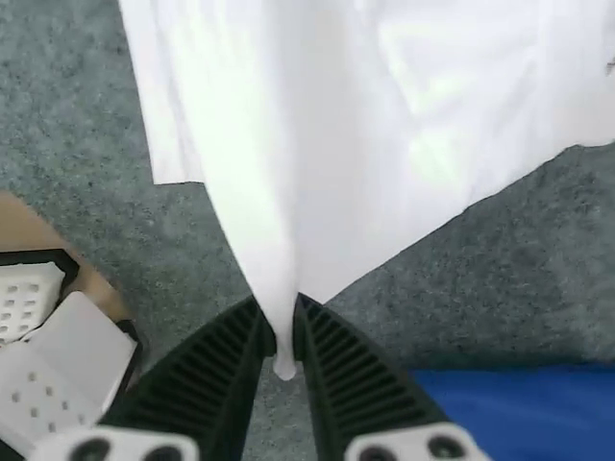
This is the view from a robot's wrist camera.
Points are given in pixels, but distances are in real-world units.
Prompt: Report the point-to-point distance between the spot at (481, 339) and the spot at (418, 62).
Response: 17.2 cm

Prompt: From the viewpoint of this shot, is the spot at (418, 290) under 40 cm away?
Response: yes

Prompt: If I'm looking through this camera, how far away is the spot at (565, 211)?
Response: 24.0 cm

Prompt: Along the viewing direction, how far away is the spot at (136, 28)?
Response: 18.8 cm

Prompt: Work out how far the spot at (418, 62) is from the camera's viewpoint.
Response: 19.1 cm

Prompt: Say how far the spot at (607, 29) is from the spot at (418, 290).
Response: 15.4 cm

